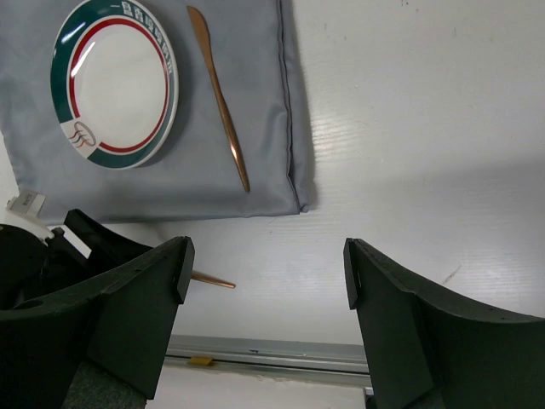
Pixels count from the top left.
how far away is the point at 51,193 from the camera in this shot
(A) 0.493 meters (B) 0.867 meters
A
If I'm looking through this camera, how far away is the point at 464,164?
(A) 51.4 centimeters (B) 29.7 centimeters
B
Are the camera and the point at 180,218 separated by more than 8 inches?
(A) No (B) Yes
B
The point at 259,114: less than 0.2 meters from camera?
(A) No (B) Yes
A
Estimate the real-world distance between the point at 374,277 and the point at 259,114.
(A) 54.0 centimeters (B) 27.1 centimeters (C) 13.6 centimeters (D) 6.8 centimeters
B
